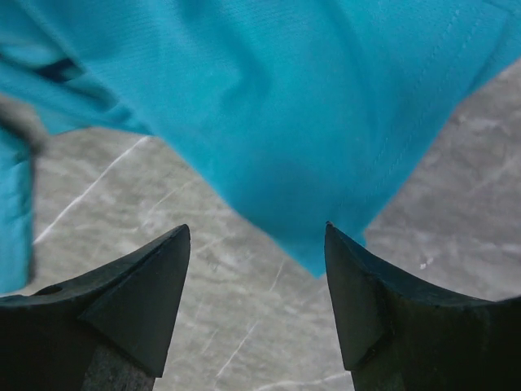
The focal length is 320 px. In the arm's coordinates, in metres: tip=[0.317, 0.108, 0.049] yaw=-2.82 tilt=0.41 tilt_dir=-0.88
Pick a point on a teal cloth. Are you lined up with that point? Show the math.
Teal cloth: pixel (304, 106)
Going straight down, the gripper lands at: (265, 202)
Offset right in the image: about 0.019 m
Offset up in the image: about 0.053 m
Image right, in the arm's axes = (cos(yaw), sin(yaw)) = (cos(-2.82), sin(-2.82)) = (-0.949, -0.316)
Image up, in the arm's axes = (-sin(yaw), cos(yaw)) = (0.316, -0.949)
Move = offset right * image right + offset up * image up = 0.019 * (-0.949, -0.316) + 0.053 * (0.316, -0.949) = (-0.001, -0.056) m
Target = tip + move = (0.317, 0.108) + (-0.001, -0.056) = (0.316, 0.052) m
Distance to move = sqrt((-0.001)^2 + (-0.056)^2) = 0.056 m
Lined up (within 0.02 m)? 0.056 >= 0.02, so no
